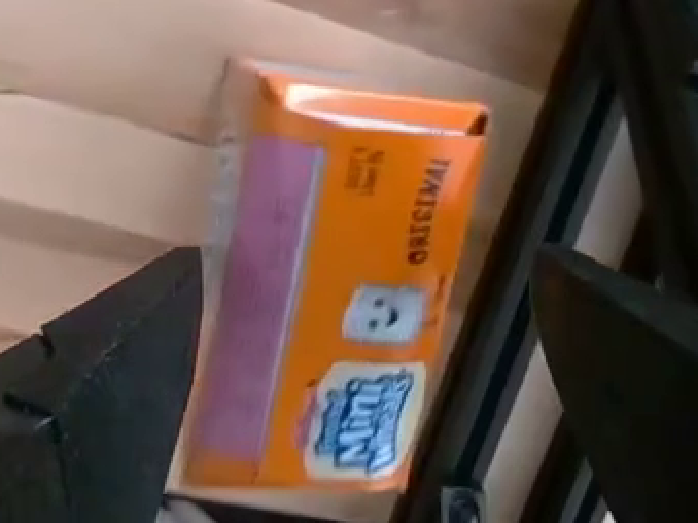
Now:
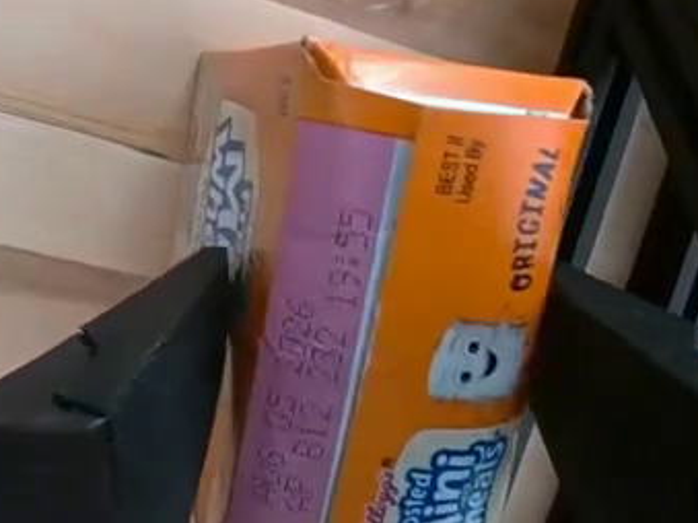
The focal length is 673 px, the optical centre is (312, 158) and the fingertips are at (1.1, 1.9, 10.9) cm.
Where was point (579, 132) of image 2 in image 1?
[478, 145]
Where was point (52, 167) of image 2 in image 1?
[100, 149]
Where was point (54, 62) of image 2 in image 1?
[105, 62]
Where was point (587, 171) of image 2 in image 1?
[576, 165]
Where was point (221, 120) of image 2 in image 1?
[226, 117]
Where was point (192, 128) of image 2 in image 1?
[217, 118]
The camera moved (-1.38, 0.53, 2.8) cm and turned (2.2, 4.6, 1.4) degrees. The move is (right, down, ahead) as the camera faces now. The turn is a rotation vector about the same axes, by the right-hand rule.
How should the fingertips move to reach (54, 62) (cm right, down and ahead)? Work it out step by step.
In image 1: (105, 62)
Lens distortion: small
With the camera's turn undone = (105, 62) rotated by (-2.2, -4.6, -1.4) degrees = (43, 92)
Shift in y = 92 - 62 = 30 px
Pixels from centre = 92 - 158 = -66 px
Depth = (focal length × move down - pixels from centre × move ahead) / shift = (673 × 0.53 - (-66) × 2.8) / 30 = (356.69 - (-184.8)) / 30 = 541.49 / 30 = 18.0 cm
Right of the camera = (x - centre x) × depth / focal length = (54 - 312) × 18.0 / 673 = -6.9 cm
Down from the camera = (y - centre y) × depth / focal length = (62 - 158) × 18.0 / 673 = -2.6 cm
Offset = (right, down, depth) - fingertips = (-6.9, -2.6, 18.0) - (1.1, 1.9, 10.9) = (-8.0, -4.5, 7.1) cm
Between the fingers? no
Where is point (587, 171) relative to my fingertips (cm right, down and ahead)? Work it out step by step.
In image 1: (576, 165)
Lens distortion: small
With the camera's turn undone = (576, 165) rotated by (-2.2, -4.6, -1.4) degrees = (516, 185)
Shift in x = 516 - 587 = -71 px
Pixels from centre = 516 - 312 = 204 px
Depth = (focal length × move right - pixels from centre × move ahead) / shift = (673 × (-1.38) - 204 × 2.8) / (-71) = (-928.74 - 571.2) / (-71) = -1499.94 / (-71) = 21.1 cm
Right of the camera = (x - centre x) × depth / focal length = (587 - 312) × 21.1 / 673 = 8.6 cm
Down from the camera = (y - centre y) × depth / focal length = (171 - 158) × 21.1 / 673 = 0.4 cm
Offset = (right, down, depth) - fingertips = (8.6, 0.4, 21.1) - (1.1, 1.9, 10.9) = (7.5, -1.5, 10.2) cm
Between the fingers? no
